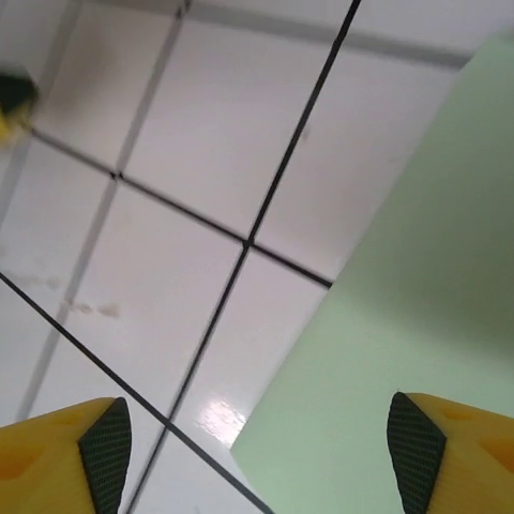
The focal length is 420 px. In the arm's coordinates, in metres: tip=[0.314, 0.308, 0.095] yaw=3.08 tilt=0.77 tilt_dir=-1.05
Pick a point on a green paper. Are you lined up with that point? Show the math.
Green paper: pixel (460, 302)
Where the gripper would land if it went straight down: (362, 375)
Error right in the image ≈ 0.038 m
Error up in the image ≈ 0.027 m
Image right, in the arm's axes = (cos(yaw), sin(yaw)) = (cos(3.08), sin(3.08)) = (-0.998, 0.062)
Image up, in the arm's axes = (-sin(yaw), cos(yaw)) = (-0.062, -0.998)
Move = error right × image right + error up × image up = 0.038 × (-0.998, 0.062) + 0.027 × (-0.062, -0.998) = (-0.040, -0.025) m
Target = tip + move = (0.314, 0.308) + (-0.040, -0.025) = (0.274, 0.283) m
Length of the move = √((-0.040)² + (-0.025)²) = 0.047 m
Lined up (within 0.02 m)? 0.047 ≥ 0.02, so no
